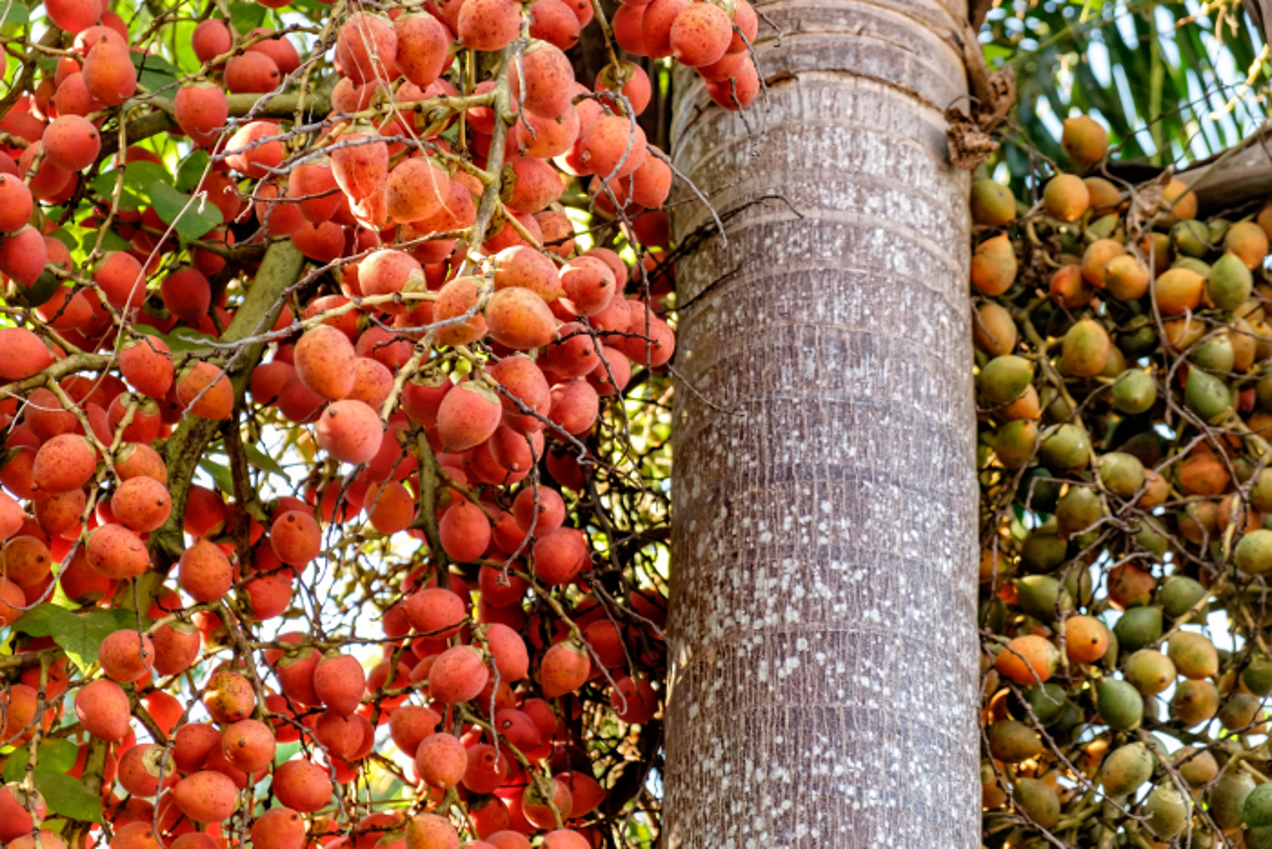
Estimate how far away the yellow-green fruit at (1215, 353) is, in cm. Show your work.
Endpoints: (1190, 355), (1234, 355)
Real span ≈ 3.5 cm
Span in the image = 1234 - 1190 = 44 px
Focal length ≈ 3290 px
Depth = focal length · real span / span in the image = 3290 · 3.5 / 44 = 261.7 cm
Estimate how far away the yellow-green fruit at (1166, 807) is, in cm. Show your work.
Endpoints: (1167, 783), (1166, 839)
Real span ≈ 4.1 cm
Span in the image = √((1167 - 1166)² + (839 - 783)²) = 56 px
Depth = focal length · real span / span in the image = 3290 · 4.1 / 56 = 240.9 cm
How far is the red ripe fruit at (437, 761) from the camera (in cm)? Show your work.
Endpoints: (441, 732), (441, 789)
Real span ≈ 3.7 cm
Span in the image = 789 - 732 = 57 px
Depth = focal length · real span / span in the image = 3290 · 3.7 / 57 = 213.6 cm
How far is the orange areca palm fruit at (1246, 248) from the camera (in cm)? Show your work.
Endpoints: (1229, 228), (1265, 256)
Real span ≈ 3.8 cm
Span in the image = √((1265 - 1229)² + (256 - 228)²) = 46 px
Depth = focal length · real span / span in the image = 3290 · 3.8 / 46 = 271.8 cm
